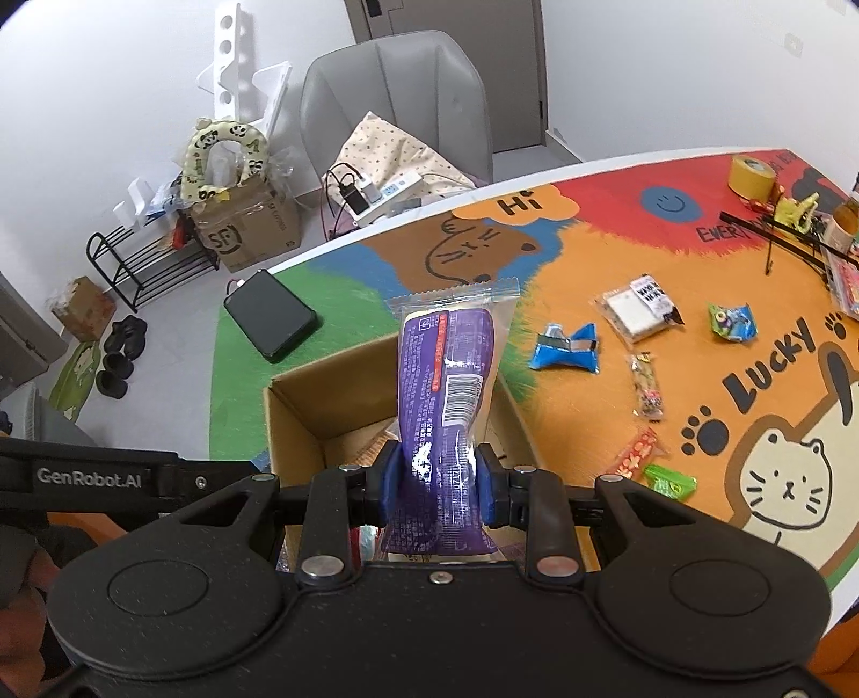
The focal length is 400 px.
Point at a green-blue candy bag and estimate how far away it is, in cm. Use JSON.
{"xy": [730, 322], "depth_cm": 31.2}
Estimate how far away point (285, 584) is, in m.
0.051
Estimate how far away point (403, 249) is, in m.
0.476
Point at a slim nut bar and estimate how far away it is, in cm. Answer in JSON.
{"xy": [646, 389], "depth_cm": 30.2}
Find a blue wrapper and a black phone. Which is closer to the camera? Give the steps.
Blue wrapper: pixel (564, 349), depth ≈ 33.0 cm
Black phone: pixel (270, 317), depth ≈ 43.1 cm
Depths: 33.0 < 43.1
Answer: blue wrapper
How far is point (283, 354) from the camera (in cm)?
40.8
